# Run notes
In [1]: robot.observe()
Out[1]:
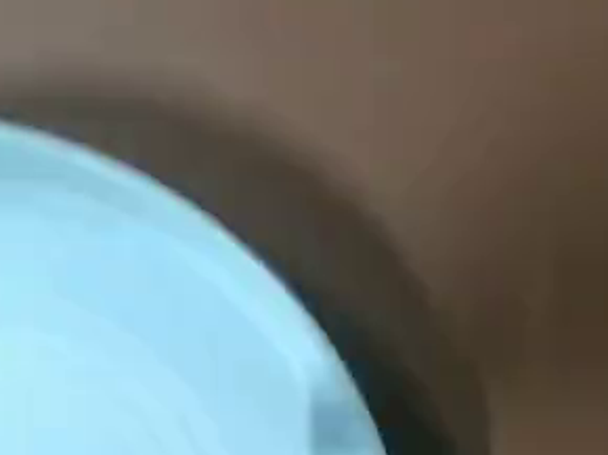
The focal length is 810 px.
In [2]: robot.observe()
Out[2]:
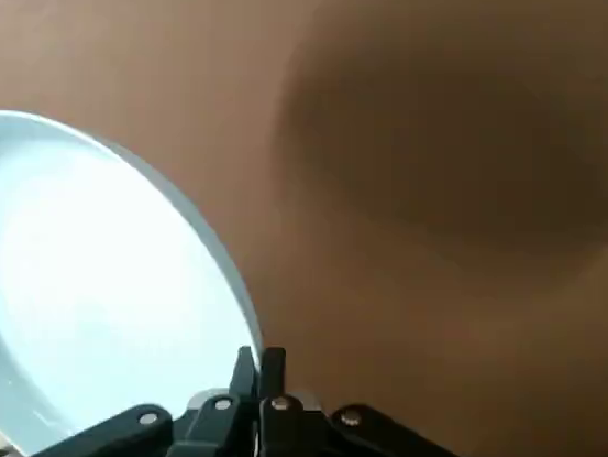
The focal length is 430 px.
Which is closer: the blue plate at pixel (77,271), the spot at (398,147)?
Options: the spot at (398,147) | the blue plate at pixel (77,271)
the blue plate at pixel (77,271)
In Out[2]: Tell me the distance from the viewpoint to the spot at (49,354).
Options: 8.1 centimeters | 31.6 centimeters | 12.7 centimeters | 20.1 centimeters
20.1 centimeters
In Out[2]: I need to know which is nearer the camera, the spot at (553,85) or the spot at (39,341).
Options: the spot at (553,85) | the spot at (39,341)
the spot at (39,341)
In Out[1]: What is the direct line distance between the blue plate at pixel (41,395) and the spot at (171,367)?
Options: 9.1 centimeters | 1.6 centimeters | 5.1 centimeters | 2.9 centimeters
2.9 centimeters
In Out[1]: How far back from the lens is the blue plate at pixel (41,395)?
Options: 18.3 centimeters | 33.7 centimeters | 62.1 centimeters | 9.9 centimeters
18.3 centimeters
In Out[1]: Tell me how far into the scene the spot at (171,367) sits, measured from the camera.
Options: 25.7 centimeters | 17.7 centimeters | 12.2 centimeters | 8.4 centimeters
17.7 centimeters
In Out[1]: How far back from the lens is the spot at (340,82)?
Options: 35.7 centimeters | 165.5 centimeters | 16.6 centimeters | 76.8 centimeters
16.6 centimeters
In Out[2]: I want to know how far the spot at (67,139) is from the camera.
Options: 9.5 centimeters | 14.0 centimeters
14.0 centimeters
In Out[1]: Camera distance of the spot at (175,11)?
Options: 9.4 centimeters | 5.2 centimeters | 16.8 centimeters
16.8 centimeters
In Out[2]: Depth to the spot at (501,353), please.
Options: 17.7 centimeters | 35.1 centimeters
35.1 centimeters
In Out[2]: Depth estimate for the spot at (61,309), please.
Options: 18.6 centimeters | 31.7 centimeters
18.6 centimeters
